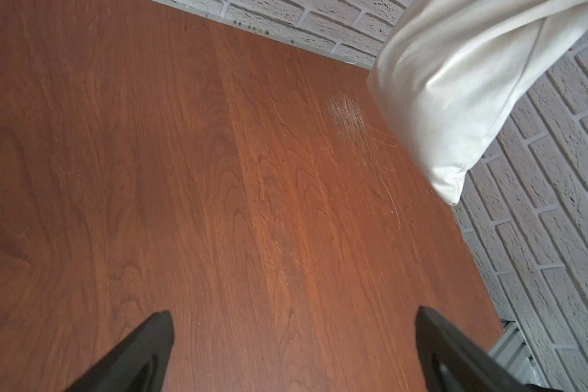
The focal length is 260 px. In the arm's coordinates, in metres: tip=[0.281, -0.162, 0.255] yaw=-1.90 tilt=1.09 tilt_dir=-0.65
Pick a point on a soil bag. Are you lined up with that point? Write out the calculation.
Soil bag: pixel (469, 76)
Spot straight below the gripper: (178, 329)
Error right in the image ≈ 0.120 m
Error up in the image ≈ 0.149 m
Image right, in the arm's axes = (cos(yaw), sin(yaw)) = (cos(-1.90), sin(-1.90)) = (-0.323, -0.946)
Image up, in the arm's axes = (-sin(yaw), cos(yaw)) = (0.946, -0.323)
Move = error right × image right + error up × image up = 0.120 × (-0.323, -0.946) + 0.149 × (0.946, -0.323) = (0.102, -0.162) m
New position = tip + move = (0.281, -0.162) + (0.102, -0.162) = (0.383, -0.324) m
Length of the move = √(0.102² + (-0.162)²) = 0.191 m
Lined up (within 0.02 m)? 0.191 ≥ 0.02, so no
